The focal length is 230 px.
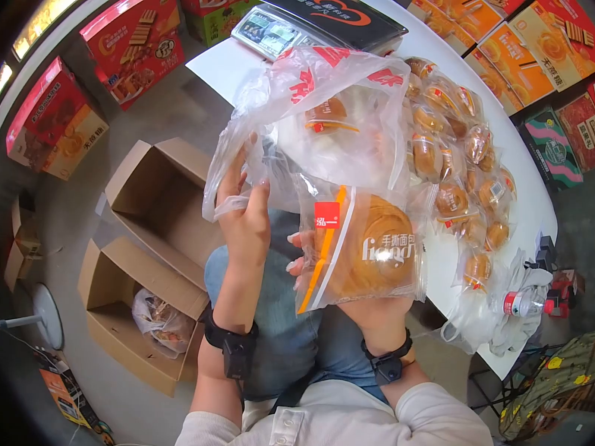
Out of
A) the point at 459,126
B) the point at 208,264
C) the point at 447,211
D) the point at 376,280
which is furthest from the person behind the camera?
the point at 459,126

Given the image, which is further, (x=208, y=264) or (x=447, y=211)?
(x=447, y=211)

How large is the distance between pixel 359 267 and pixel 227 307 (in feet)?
0.561

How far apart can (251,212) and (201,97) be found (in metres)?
0.939

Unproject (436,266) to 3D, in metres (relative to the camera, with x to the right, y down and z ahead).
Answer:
(0.301, 0.097, 0.427)

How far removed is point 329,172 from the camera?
1.276ft

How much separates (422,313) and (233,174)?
3.246ft

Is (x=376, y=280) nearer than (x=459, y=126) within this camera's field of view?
Yes

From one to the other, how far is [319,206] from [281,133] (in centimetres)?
32.2

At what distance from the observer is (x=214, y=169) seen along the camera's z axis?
0.154m

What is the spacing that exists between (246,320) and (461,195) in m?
0.452

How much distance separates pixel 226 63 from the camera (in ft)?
1.446

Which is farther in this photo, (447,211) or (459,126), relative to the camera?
(459,126)

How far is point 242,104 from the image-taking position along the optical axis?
40.3 centimetres

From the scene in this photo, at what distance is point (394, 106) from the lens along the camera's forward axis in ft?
0.745

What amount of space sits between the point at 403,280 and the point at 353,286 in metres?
0.045

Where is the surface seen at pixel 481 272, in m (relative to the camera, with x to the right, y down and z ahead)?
(0.412, 0.116, 0.385)

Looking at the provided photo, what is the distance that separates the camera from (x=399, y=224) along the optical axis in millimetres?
154

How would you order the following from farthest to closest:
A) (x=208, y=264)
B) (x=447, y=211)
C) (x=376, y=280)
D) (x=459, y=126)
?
(x=459, y=126), (x=447, y=211), (x=208, y=264), (x=376, y=280)

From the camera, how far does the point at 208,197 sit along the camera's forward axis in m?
0.157

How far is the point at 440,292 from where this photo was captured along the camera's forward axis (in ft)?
1.385

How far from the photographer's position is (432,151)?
1.297ft

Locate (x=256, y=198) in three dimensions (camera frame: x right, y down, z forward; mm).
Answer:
(-40, -23, 221)
